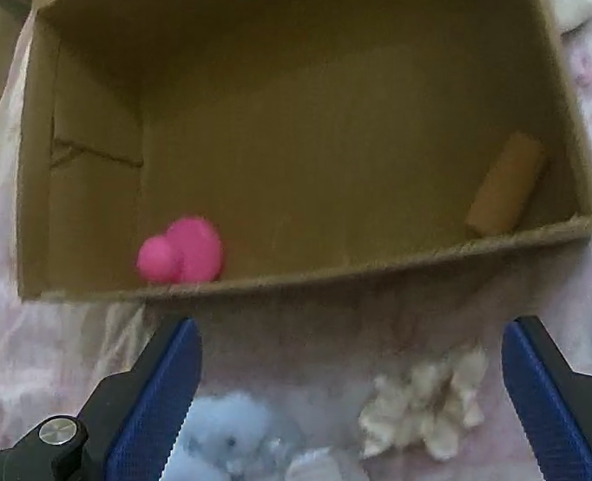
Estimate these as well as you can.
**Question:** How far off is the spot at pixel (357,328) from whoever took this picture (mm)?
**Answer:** 257 millimeters.

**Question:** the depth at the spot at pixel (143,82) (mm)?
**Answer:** 377 millimeters.

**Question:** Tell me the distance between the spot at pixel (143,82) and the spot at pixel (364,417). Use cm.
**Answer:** 29.3 centimeters.

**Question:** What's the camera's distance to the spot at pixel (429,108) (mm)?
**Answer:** 265 millimeters.

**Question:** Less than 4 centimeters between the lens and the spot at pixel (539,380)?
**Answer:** No.

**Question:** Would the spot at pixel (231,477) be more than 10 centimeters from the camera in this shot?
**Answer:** Yes.

